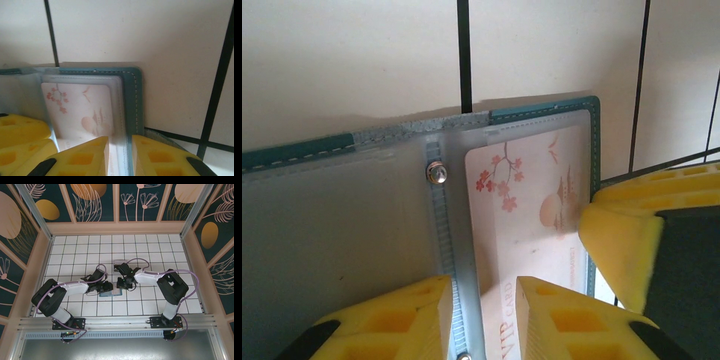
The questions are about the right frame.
What is the full left/right, up/down, forward/back move of the jaws toward the pale pink credit card at (529, 203)? Tell me briefly.
0.017 meters right, 0.017 meters up and 0.025 meters forward.
